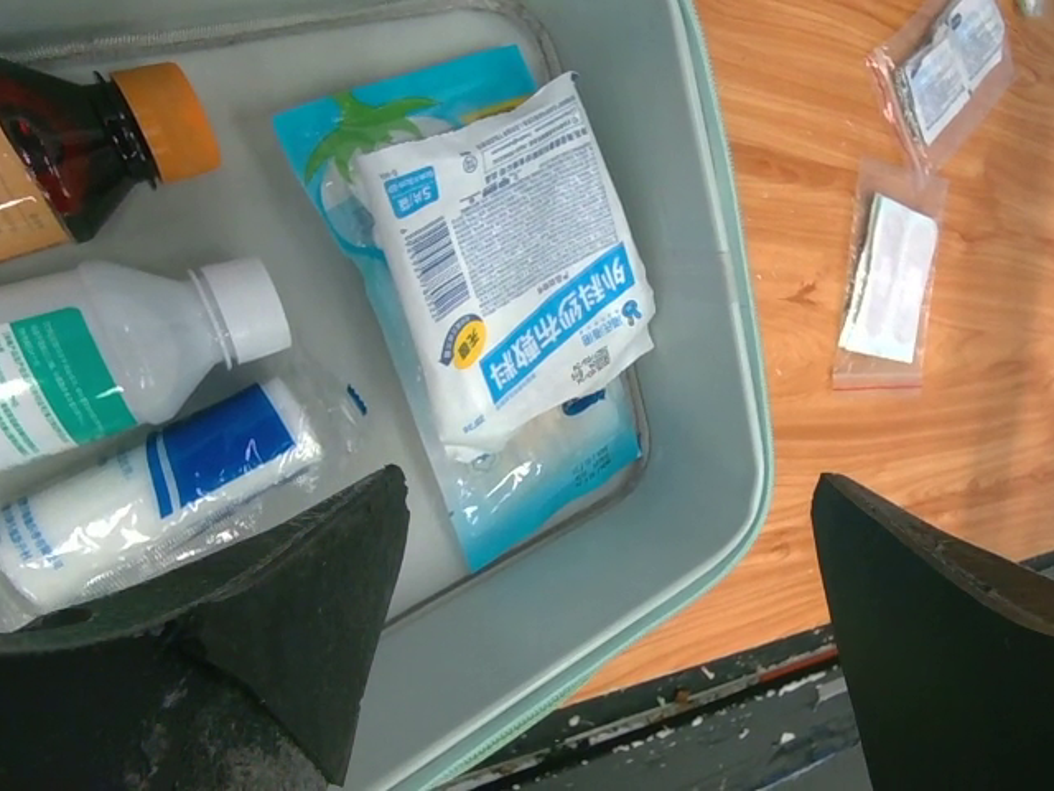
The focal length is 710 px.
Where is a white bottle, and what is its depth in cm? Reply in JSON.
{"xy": [61, 358], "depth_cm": 16.8}
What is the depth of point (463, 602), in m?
0.276
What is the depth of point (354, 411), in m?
0.244
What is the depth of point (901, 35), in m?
0.393
